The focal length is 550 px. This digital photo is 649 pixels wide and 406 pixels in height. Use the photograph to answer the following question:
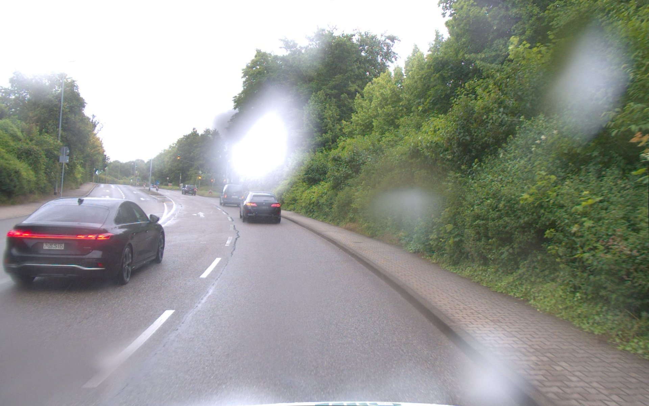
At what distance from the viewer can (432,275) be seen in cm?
1036

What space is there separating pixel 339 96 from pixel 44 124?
25.8 m

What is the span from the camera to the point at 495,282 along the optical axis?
9.43 m

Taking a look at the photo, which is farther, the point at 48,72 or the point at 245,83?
the point at 245,83

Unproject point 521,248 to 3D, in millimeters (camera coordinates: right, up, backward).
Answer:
(3458, -838, -9839)

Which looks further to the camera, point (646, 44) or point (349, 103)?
point (349, 103)

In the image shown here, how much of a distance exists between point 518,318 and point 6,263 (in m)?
6.83

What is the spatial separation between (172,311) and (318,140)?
138ft

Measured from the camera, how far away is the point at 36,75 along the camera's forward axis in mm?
43576

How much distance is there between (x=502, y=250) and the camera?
9625mm

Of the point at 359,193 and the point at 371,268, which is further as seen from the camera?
the point at 359,193

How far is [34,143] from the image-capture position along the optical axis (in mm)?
38465

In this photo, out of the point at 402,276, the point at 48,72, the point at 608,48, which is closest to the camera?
the point at 608,48

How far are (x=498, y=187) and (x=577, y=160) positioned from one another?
149cm

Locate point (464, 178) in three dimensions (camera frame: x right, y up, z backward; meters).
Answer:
(2.81, 0.43, -11.41)

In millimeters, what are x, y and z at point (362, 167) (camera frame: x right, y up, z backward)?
(1439, 1337, -23997)

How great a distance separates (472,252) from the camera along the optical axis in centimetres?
1114

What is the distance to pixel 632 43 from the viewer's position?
741cm

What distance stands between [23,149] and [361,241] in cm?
2702

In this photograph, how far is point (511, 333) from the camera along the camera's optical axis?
5930 mm

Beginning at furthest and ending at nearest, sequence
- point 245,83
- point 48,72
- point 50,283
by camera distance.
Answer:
point 245,83 > point 48,72 > point 50,283

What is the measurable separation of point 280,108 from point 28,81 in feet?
75.3

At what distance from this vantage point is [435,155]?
1434 centimetres
